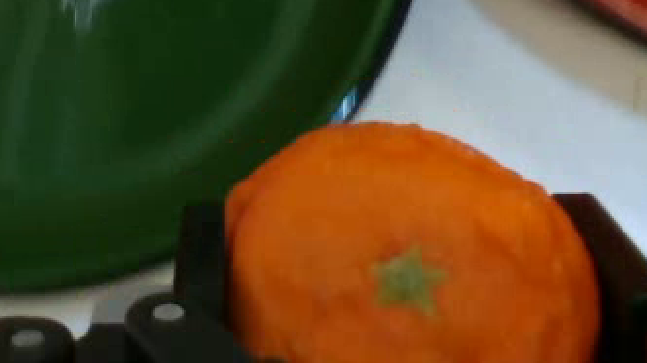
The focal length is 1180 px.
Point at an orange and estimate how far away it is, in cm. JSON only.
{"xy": [420, 283], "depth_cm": 14.7}
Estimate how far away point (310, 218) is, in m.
0.157
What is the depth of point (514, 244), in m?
0.150
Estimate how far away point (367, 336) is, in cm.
14.4
